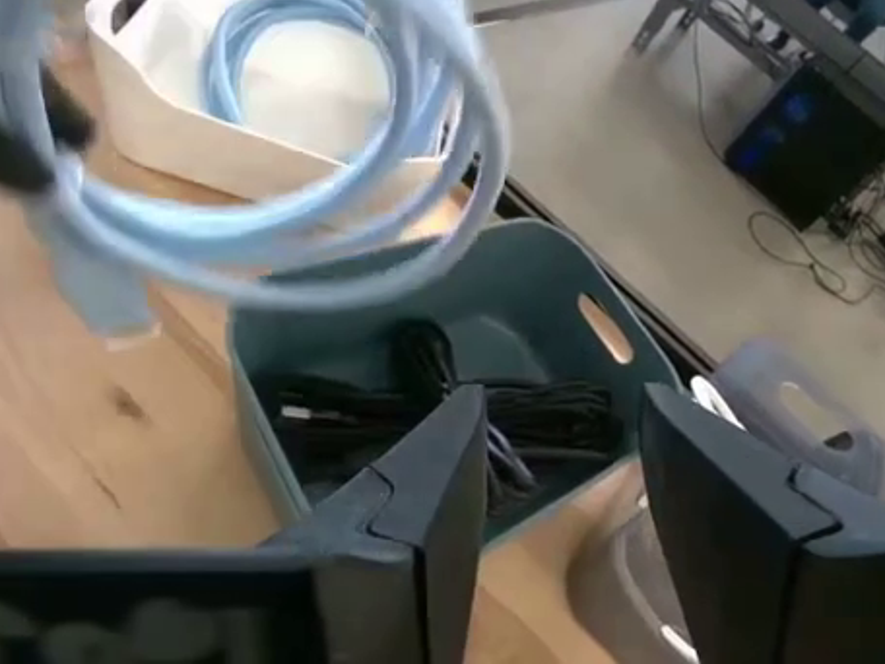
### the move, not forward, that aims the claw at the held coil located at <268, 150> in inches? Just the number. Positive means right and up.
[-5.8, 0.7]

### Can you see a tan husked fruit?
nope

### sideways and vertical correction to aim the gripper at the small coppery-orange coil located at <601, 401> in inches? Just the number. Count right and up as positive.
not in the image

